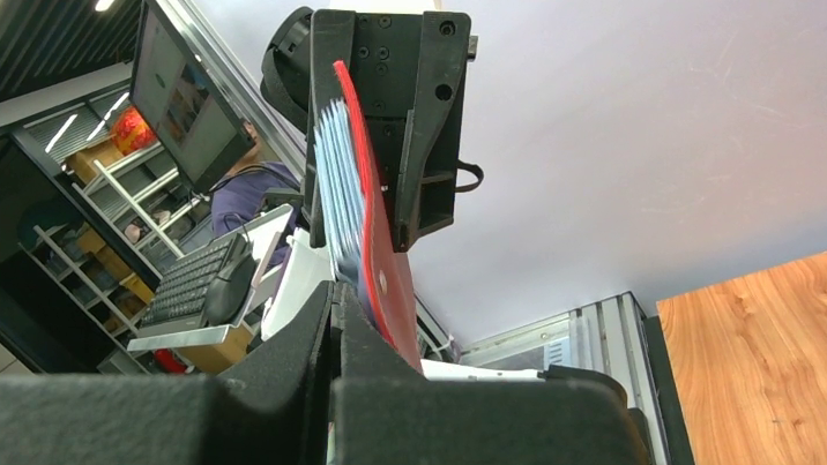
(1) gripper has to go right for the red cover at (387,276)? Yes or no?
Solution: Yes
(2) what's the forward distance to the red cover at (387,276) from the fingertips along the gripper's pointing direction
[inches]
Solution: 0.5 inches
